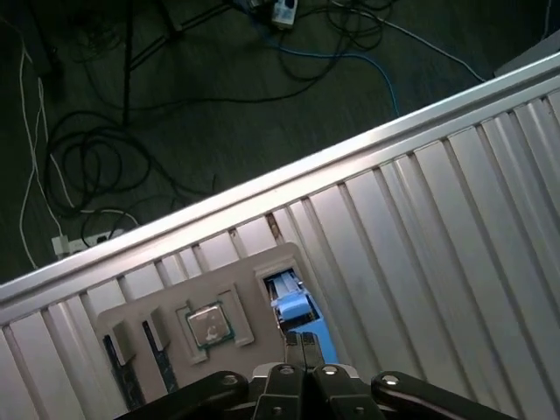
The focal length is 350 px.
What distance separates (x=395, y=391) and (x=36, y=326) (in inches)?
14.23

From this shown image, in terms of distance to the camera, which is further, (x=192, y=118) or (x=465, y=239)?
(x=192, y=118)

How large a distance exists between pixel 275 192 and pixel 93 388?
0.865ft

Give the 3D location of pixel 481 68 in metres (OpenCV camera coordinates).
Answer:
(0.727, -0.527, 1.235)

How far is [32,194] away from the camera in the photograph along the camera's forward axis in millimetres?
1166

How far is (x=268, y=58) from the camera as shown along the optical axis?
3.937 feet

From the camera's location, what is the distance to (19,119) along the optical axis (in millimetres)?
1169

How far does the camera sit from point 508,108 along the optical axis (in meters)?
0.360

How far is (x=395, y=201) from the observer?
35.5 centimetres

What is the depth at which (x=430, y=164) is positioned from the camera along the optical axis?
357 mm

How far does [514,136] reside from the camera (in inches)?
14.26

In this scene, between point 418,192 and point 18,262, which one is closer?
point 418,192

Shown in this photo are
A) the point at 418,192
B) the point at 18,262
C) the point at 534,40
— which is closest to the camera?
the point at 418,192

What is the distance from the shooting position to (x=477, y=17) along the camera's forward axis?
4.069ft

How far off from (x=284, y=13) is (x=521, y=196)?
1.091 m

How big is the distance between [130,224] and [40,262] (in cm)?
33.3

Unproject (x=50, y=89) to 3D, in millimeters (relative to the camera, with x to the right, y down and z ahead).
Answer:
(-786, -428, 1170)

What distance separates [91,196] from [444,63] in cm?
132.1

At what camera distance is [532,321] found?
358 mm

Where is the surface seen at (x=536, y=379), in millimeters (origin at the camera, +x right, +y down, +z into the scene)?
(267, 171, 356)

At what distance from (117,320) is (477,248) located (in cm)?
36.8

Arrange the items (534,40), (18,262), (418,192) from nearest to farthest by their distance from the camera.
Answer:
(418,192) → (18,262) → (534,40)

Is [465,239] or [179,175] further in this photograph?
[179,175]
